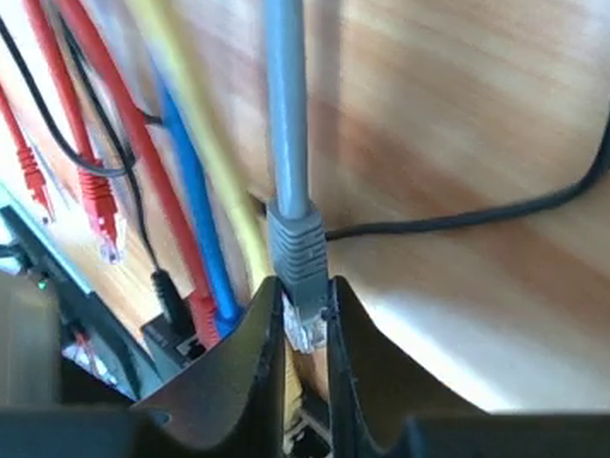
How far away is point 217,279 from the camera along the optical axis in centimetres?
18.2

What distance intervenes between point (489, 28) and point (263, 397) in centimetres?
5.8

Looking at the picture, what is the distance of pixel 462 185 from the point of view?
105 millimetres

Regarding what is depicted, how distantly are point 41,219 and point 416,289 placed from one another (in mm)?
397

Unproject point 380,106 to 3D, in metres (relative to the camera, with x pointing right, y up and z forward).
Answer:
(0.013, 0.021, 0.111)

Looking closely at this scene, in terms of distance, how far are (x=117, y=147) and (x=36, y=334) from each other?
0.408 ft

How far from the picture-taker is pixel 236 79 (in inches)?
5.71

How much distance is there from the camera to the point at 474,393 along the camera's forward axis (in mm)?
135

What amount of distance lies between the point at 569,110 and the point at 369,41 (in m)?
0.035

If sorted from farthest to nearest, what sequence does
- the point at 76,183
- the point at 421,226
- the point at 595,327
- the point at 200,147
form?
the point at 76,183
the point at 200,147
the point at 421,226
the point at 595,327

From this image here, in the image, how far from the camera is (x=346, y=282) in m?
0.142

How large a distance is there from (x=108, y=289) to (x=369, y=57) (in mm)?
335

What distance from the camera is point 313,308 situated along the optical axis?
14.5 cm

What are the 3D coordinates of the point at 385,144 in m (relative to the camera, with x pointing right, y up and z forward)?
(0.014, 0.015, 0.115)

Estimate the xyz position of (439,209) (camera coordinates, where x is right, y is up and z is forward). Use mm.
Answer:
(23, 3, 113)

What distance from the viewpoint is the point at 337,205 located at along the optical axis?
0.139 metres

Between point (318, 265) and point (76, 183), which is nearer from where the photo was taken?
point (318, 265)

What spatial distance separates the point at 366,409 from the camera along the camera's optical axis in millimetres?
80

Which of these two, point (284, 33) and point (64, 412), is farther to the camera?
point (284, 33)

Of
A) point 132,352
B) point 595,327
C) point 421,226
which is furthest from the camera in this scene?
point 132,352

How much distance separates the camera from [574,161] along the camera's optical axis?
3.36 inches

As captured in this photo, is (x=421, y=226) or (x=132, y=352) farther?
(x=132, y=352)
